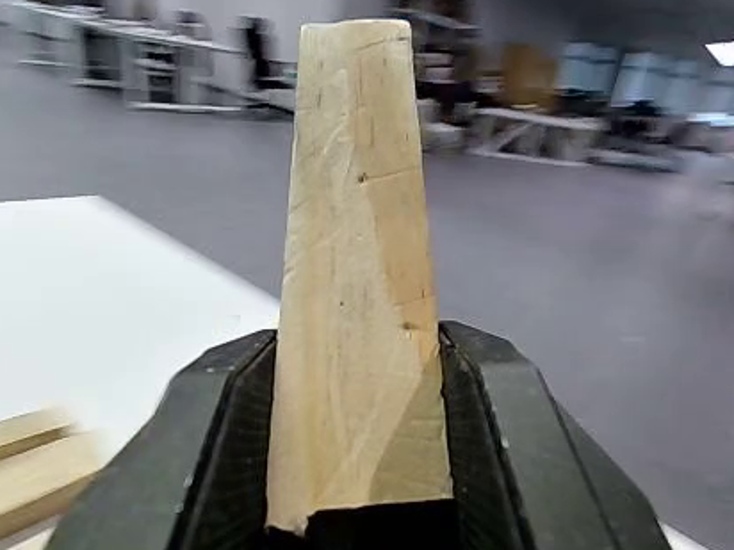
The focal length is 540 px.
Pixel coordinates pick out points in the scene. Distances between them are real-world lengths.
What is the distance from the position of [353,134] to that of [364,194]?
15 mm

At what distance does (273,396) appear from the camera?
0.278 ft

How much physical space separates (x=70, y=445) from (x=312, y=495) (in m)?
0.29

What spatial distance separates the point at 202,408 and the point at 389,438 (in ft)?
0.10

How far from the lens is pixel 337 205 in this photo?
0.10 m

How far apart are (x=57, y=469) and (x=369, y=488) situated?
0.29 m

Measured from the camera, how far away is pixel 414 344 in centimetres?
8.9

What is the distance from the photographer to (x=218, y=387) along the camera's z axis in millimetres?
72

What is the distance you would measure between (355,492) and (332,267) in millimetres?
39

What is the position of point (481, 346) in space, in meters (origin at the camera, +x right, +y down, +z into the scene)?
(0.017, 0.011, 0.082)

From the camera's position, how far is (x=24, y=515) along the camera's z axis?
26.4 cm

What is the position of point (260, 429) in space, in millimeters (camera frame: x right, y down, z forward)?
(-16, 23, 79)

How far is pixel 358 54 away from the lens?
0.400ft

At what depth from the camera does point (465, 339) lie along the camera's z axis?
0.09 metres

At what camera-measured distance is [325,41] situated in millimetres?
125

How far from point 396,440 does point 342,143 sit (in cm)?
6.1

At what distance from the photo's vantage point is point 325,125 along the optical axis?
11.4cm

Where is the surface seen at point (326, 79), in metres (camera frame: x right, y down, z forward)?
(-0.009, -0.042, 0.119)
